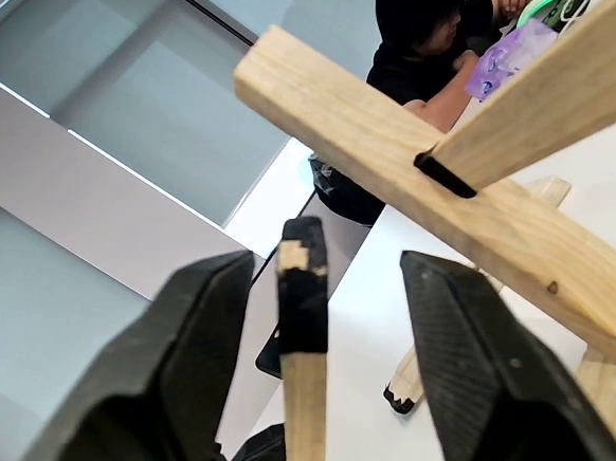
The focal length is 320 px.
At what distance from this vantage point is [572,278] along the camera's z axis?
12.6 centimetres

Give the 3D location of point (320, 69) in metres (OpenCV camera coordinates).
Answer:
(0.005, -0.071, 0.146)

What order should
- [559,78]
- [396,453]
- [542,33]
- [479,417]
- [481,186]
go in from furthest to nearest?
[542,33], [396,453], [481,186], [559,78], [479,417]

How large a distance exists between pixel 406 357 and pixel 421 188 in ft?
0.697

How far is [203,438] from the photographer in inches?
2.58

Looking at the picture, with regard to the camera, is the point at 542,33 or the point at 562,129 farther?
the point at 542,33

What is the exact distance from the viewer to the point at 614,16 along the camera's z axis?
64mm

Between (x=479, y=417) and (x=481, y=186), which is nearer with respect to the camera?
(x=479, y=417)

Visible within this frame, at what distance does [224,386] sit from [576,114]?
113 mm

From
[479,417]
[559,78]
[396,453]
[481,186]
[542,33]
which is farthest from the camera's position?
[542,33]

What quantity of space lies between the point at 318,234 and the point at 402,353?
1.001 feet

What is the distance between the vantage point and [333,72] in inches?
5.75

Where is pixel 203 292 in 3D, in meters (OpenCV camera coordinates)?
(-0.023, 0.014, 0.070)

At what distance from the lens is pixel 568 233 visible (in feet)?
0.432

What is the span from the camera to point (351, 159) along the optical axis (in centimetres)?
13.7

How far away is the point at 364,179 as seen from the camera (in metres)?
0.143

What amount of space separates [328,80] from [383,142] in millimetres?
37

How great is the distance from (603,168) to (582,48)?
244 mm

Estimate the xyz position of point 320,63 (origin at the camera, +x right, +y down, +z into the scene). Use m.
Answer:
(0.005, -0.073, 0.147)

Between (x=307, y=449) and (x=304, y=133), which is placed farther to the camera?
(x=304, y=133)

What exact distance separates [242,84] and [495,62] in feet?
1.912

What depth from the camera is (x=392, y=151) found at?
13.7 centimetres

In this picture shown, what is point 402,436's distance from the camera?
0.847 feet
